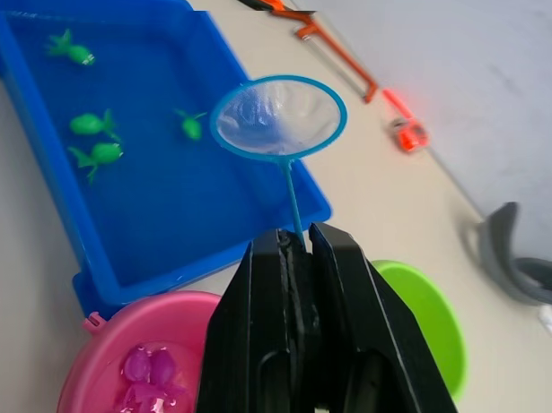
Say the depth of the point at x=286, y=42. Give it in inches.
23.2

Can you tell me whether the point at x=493, y=167 or the point at x=98, y=344 is closer to the camera?
point at x=98, y=344

How far away from the viewer does the point at x=458, y=331 sit, in inches?
12.2

The point at x=49, y=239 vs the point at x=363, y=281: is the first one farther from the camera? Write 1 for yes and 0 for no.
1

Measure how far the point at x=225, y=295 and the point at x=49, y=239 are from each other. Give it in inches.
9.6

Along the viewing direction, how far away is the point at x=225, y=295, in inches?
2.7

